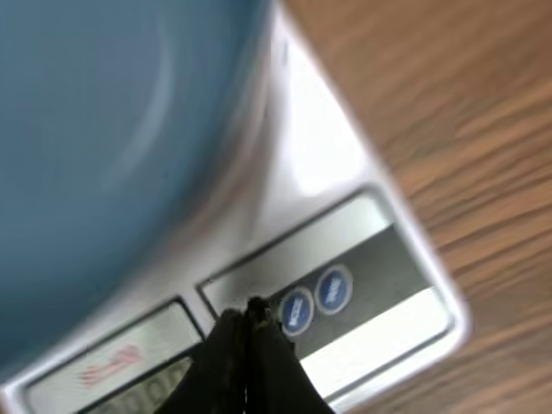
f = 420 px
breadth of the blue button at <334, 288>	0.5 inches
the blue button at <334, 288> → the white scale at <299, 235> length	0.8 inches
